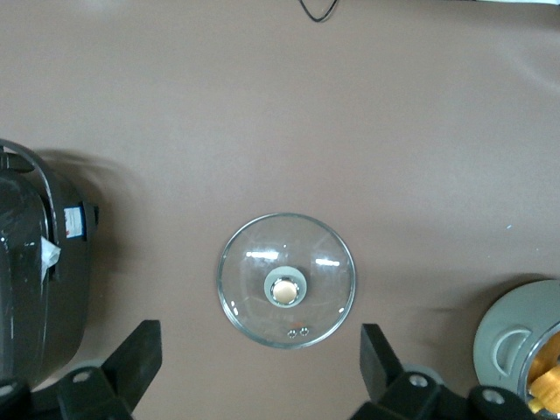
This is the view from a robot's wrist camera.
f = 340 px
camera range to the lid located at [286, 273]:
55.4 centimetres
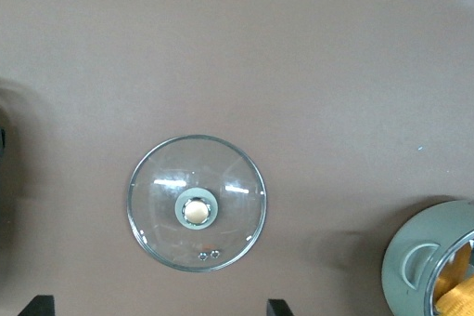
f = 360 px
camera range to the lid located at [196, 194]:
58.4 centimetres
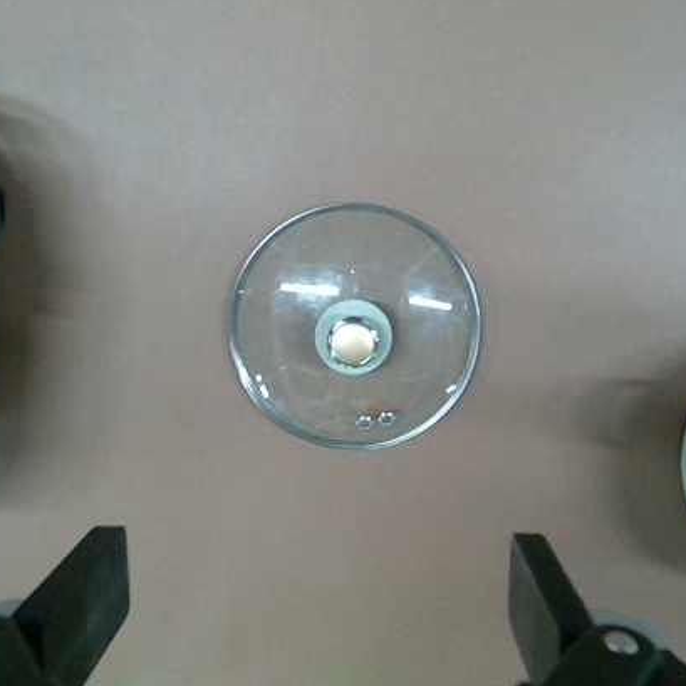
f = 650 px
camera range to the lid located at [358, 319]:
57.9 centimetres
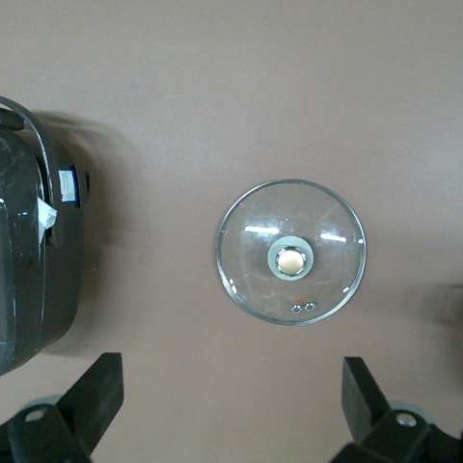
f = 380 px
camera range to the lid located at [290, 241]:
56.9 centimetres
